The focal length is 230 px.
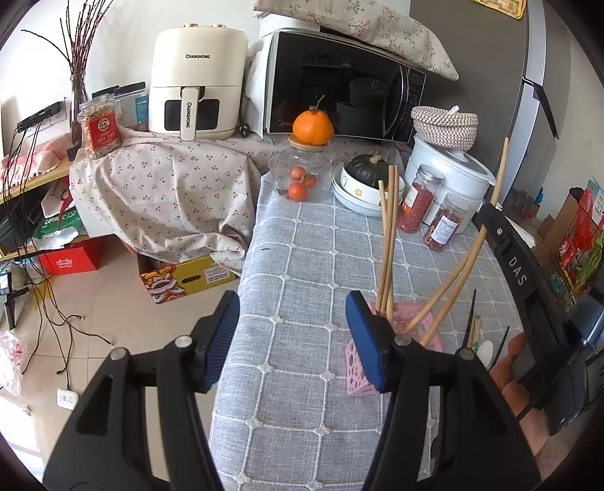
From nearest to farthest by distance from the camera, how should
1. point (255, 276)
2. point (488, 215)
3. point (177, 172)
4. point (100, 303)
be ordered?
point (488, 215) → point (255, 276) → point (177, 172) → point (100, 303)

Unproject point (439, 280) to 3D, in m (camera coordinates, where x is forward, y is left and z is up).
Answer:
(0.371, -0.282, -0.081)

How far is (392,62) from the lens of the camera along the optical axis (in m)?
0.424

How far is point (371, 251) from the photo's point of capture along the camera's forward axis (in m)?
0.409

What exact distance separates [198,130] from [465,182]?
60.1 centimetres

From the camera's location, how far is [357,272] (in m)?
0.367

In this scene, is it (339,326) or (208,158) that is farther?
(208,158)

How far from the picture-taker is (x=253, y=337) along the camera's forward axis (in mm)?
267

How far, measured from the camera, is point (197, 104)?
1.251ft

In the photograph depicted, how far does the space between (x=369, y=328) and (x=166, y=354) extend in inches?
3.04

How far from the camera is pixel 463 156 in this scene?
420 mm

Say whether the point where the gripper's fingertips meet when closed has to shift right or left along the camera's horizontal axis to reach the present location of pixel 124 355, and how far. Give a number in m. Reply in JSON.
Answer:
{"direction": "left", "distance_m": 0.061}

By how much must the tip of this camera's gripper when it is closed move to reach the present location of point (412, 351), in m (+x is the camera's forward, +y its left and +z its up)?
(-0.063, -0.043, -0.005)

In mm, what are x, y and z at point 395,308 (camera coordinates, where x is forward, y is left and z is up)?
(211, -104, -72)

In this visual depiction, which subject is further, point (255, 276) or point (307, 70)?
point (307, 70)

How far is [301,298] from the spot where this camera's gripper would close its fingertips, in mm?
194

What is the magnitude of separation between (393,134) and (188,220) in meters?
0.609

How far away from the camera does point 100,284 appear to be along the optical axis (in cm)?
58.7

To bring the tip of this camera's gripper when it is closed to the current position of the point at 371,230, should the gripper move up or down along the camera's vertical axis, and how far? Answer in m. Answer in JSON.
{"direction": "up", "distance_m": 0.050}

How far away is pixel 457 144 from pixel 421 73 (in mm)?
276

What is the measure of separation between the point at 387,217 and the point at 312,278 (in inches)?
7.65

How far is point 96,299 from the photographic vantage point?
546 millimetres

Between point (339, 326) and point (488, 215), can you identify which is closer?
point (488, 215)

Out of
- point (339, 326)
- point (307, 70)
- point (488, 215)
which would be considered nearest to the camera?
point (488, 215)

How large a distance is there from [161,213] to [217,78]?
1.115ft

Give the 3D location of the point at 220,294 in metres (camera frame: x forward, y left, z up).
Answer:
(0.658, 0.212, -0.169)

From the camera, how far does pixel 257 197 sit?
1.887 ft
